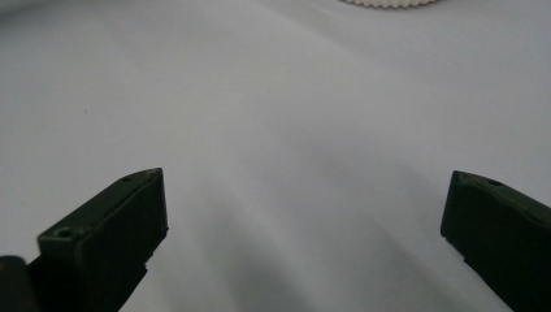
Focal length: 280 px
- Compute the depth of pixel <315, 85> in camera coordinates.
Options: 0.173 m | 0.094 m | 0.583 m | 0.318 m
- 0.173 m
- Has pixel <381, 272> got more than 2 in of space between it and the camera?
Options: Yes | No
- Yes
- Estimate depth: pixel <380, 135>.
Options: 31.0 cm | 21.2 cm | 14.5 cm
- 14.5 cm
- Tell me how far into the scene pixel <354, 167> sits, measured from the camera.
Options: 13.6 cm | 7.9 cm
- 13.6 cm
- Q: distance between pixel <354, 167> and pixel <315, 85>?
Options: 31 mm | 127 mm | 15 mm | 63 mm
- 63 mm
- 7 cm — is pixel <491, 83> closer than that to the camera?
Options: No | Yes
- No
